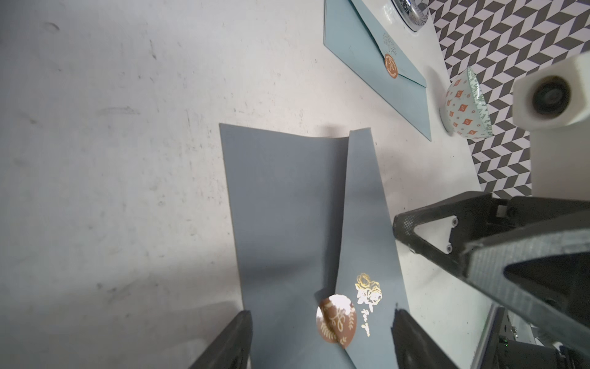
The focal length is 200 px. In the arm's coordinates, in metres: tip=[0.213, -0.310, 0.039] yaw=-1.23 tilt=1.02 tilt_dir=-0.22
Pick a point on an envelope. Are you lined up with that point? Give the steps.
Envelope: pixel (357, 39)
Spot straight below the gripper: (284, 308)
Gap right in the image ≈ 0.074 m
Gap up in the image ≈ 0.248 m
Image right, in the arm's axes = (cos(yaw), sin(yaw)) = (cos(-1.23), sin(-1.23)) = (0.334, -0.942)
Image up, in the arm's axes = (-sin(yaw), cos(yaw)) = (0.942, 0.334)
Move = gap right · image right + gap up · image up = 0.074 · (0.334, -0.942) + 0.248 · (0.942, 0.334) = (0.258, 0.013) m
New position = tip + move = (0.213, -0.310) + (0.258, 0.013) = (0.471, -0.297) m
Distance to move = √(0.258² + 0.013²) = 0.258 m
Lined up (within 0.02 m)? 0.258 ≥ 0.02, so no
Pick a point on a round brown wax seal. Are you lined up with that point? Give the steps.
Round brown wax seal: pixel (390, 63)
Spot straight below the gripper: (284, 308)
Gap right in the image ≈ 0.139 m
Gap up in the image ≈ 0.261 m
Image right, in the arm's axes = (cos(yaw), sin(yaw)) = (cos(-1.23), sin(-1.23)) = (0.334, -0.942)
Image up, in the arm's axes = (-sin(yaw), cos(yaw)) = (0.942, 0.334)
Move = gap right · image right + gap up · image up = 0.139 · (0.334, -0.942) + 0.261 · (0.942, 0.334) = (0.292, -0.044) m
New position = tip + move = (0.213, -0.310) + (0.292, -0.044) = (0.505, -0.354) m
Distance to move = √(0.292² + (-0.044)²) = 0.295 m
Lined up (within 0.02 m)? 0.295 ≥ 0.02, so no
